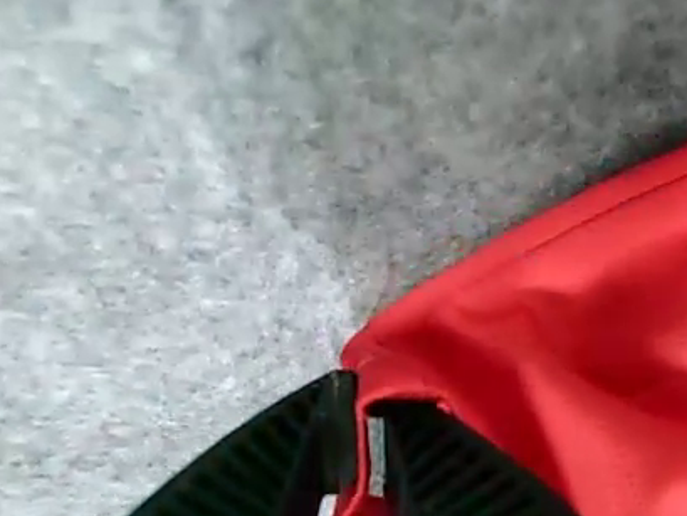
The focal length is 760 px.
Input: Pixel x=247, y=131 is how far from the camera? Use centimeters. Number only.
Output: 12.2
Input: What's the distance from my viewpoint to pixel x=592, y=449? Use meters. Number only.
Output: 0.138
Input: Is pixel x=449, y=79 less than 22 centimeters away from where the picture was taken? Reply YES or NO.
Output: YES.
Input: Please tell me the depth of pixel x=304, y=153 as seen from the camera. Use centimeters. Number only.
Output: 12.4
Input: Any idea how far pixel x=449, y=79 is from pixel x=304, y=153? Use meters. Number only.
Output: 0.026
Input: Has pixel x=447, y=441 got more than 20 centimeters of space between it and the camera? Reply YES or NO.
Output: NO.
